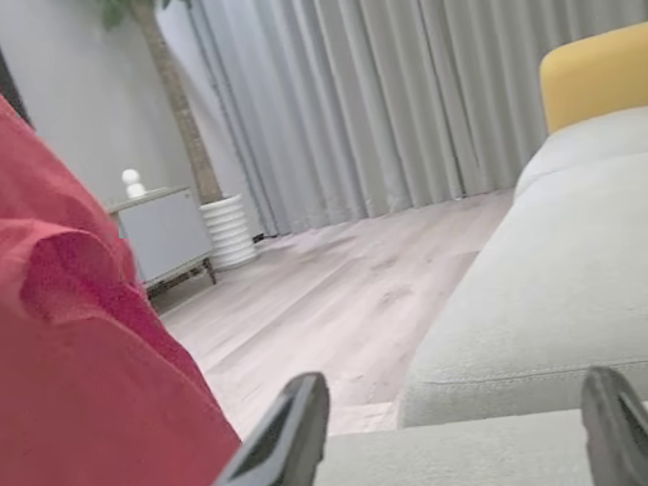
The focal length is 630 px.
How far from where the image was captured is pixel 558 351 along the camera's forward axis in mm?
558

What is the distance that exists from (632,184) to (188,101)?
3047mm

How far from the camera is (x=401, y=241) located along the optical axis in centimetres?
300.6

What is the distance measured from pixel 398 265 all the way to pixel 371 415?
4.245 ft

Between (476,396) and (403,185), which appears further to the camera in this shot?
(403,185)

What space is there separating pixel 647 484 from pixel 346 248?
3.141 meters

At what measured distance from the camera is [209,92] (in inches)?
163.24

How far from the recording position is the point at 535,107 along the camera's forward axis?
11.321 ft

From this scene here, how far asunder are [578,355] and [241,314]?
204.2cm

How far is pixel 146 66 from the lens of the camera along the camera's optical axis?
3667 millimetres

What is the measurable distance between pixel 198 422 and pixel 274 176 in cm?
393.4

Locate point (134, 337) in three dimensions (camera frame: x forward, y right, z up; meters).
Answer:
(0.262, -0.073, -0.038)

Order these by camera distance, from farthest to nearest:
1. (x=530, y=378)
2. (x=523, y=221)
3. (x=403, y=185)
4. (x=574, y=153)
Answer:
(x=403, y=185)
(x=574, y=153)
(x=523, y=221)
(x=530, y=378)

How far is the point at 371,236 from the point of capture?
10.998 ft

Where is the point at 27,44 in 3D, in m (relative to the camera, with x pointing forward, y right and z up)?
(3.060, -1.221, 0.817)

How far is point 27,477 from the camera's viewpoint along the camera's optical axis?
253 mm

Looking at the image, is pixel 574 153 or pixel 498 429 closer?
pixel 498 429

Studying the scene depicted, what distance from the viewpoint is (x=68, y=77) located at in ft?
10.510

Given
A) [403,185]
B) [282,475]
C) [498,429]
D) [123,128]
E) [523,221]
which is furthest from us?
[403,185]

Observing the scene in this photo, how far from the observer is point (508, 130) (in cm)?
353.9

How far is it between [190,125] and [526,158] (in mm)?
1802

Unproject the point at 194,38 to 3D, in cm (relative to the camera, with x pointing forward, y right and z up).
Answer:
(412.8, -72.9, 117.9)
